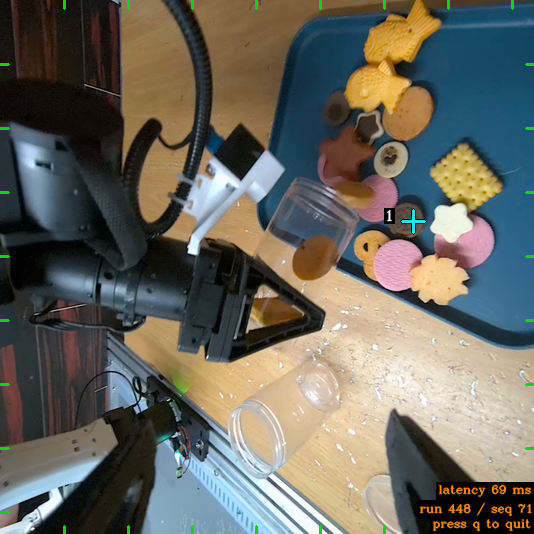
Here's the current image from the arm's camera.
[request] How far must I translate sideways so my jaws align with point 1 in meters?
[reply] 0.128 metres right
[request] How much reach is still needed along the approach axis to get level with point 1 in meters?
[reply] 0.194 metres
